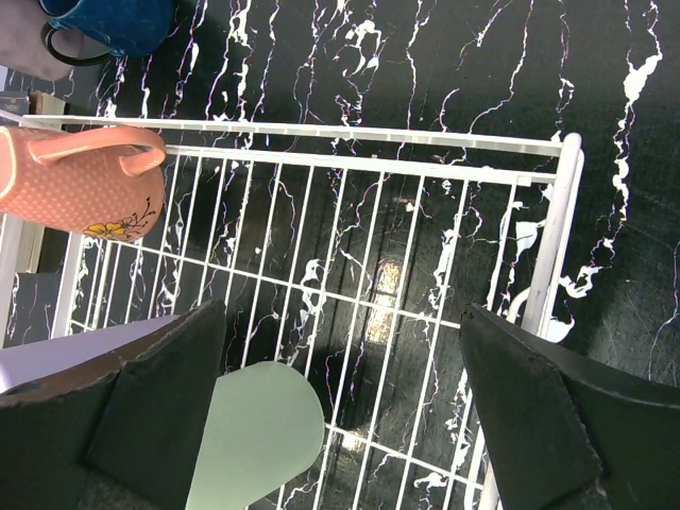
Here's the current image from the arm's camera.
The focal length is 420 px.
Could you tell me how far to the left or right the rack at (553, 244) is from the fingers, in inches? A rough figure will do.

Right: 3in.

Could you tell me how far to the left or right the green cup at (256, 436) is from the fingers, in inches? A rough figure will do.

Left: 2in.

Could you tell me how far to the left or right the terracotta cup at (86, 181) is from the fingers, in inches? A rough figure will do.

Left: 7in.

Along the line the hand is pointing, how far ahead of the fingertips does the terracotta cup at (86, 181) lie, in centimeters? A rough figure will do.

About 15cm.

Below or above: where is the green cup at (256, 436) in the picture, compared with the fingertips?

Below.

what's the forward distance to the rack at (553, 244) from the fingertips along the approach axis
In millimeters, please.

About 6mm.

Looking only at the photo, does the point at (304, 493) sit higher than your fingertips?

No.

